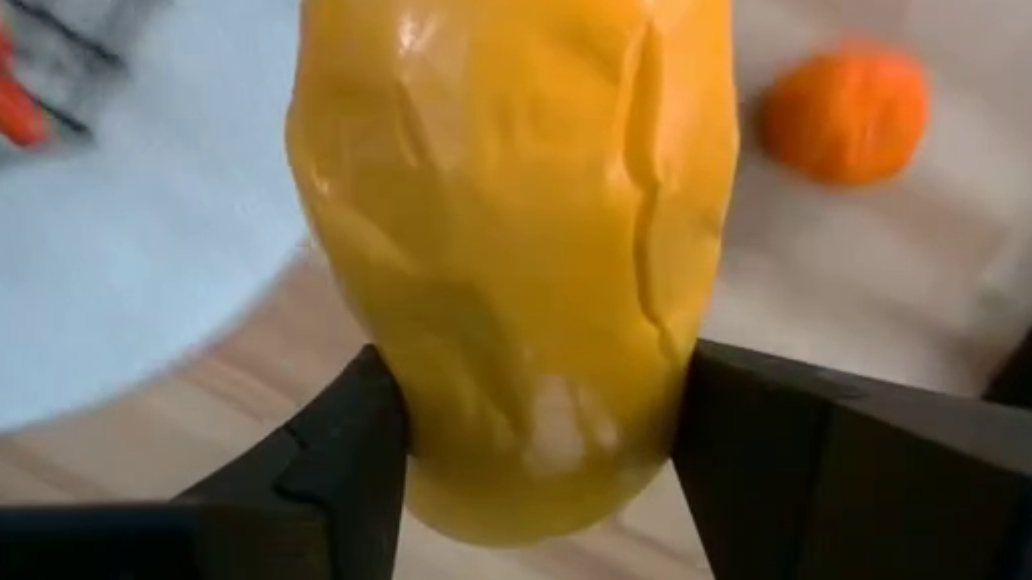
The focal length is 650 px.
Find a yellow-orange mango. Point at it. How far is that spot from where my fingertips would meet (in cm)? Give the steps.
Where the fingertips would meet: pixel (528, 368), depth ~ 10.9 cm
Yellow-orange mango: pixel (504, 195), depth ~ 7.4 cm
Forward = object depth - fingertip depth = 7.4 - 10.9 = -3.5 cm
Right of the fingertips ~ -0.6 cm
Down from the fingertips ~ -2.5 cm
Straight-line distance = sqrt(forward**2 + right**2 + down**2) = sqrt((-3.5)**2 + (-0.6)**2 + (-2.5)**2) = 4.3 cm
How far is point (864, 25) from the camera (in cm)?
20.9
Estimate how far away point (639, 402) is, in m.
0.090
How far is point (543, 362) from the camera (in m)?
0.084
